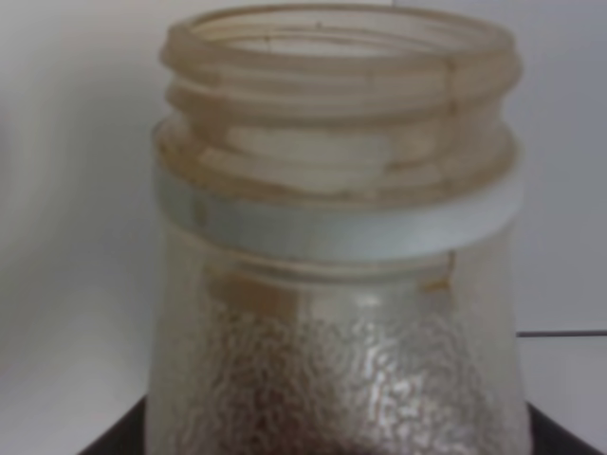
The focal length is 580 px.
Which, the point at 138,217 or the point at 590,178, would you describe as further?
the point at 590,178

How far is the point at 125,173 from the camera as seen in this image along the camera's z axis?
0.241 metres

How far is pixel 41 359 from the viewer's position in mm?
203

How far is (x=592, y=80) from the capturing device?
328mm

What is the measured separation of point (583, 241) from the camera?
13.61 inches

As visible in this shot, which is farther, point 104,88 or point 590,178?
point 590,178

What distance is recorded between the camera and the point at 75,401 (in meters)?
0.210

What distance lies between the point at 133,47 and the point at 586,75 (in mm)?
244

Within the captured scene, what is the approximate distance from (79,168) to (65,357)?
71 millimetres

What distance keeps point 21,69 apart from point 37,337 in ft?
0.316

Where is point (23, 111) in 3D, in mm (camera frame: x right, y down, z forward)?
(-101, -42, 209)

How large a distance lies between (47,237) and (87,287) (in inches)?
0.94

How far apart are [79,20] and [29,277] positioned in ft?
0.342

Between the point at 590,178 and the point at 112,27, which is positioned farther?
the point at 590,178

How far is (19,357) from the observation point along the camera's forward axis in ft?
0.647

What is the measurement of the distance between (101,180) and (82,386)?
79mm

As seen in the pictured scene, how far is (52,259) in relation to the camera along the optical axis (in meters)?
0.211

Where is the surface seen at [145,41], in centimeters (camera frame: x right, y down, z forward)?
(-7.1, -8.3, 25.8)

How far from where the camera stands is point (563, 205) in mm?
338

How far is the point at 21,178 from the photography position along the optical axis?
206 millimetres

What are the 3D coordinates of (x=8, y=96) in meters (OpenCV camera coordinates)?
(-0.105, -0.046, 0.205)
